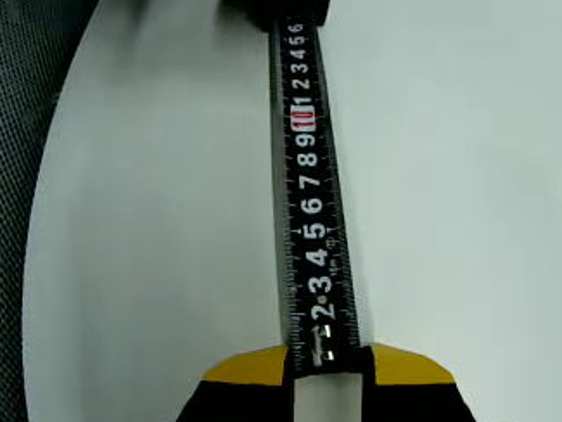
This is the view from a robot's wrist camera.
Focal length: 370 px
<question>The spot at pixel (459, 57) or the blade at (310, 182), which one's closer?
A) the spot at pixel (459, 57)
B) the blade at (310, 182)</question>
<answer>B</answer>
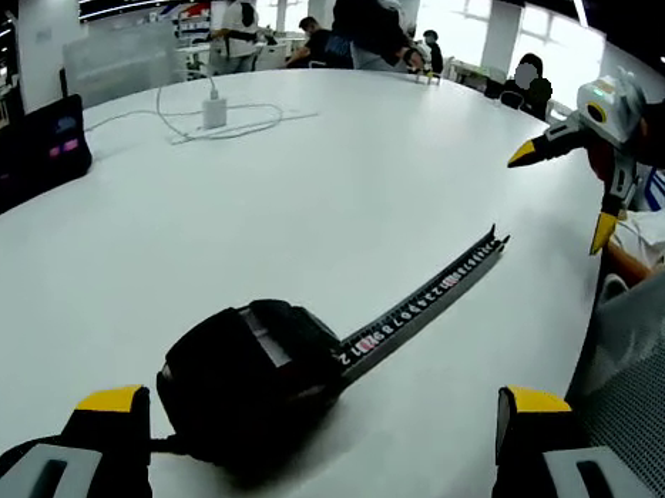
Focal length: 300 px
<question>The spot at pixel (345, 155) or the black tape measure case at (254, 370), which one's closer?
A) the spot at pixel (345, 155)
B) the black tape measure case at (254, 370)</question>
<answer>B</answer>
